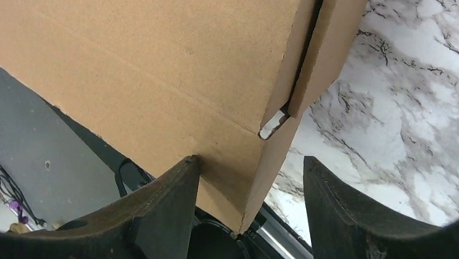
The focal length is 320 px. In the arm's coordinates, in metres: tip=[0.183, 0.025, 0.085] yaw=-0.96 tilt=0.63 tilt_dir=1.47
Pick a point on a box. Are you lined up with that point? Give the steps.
Box: pixel (172, 36)
Going straight down, the gripper lands at: (251, 163)
Offset right in the image ≈ -0.029 m
Offset up in the image ≈ 0.058 m
Image right, in the arm's axes = (cos(yaw), sin(yaw)) = (cos(-0.96), sin(-0.96)) = (0.574, -0.819)
Image up, in the arm's axes = (-sin(yaw), cos(yaw)) = (0.819, 0.574)
Move = offset right × image right + offset up × image up = -0.029 × (0.574, -0.819) + 0.058 × (0.819, 0.574) = (0.031, 0.057) m
New position = tip + move = (0.183, 0.025) + (0.031, 0.057) = (0.214, 0.082) m
Length of the move = √(0.031² + 0.057²) = 0.065 m
Lined up (within 0.02 m)? 0.065 ≥ 0.02, so no
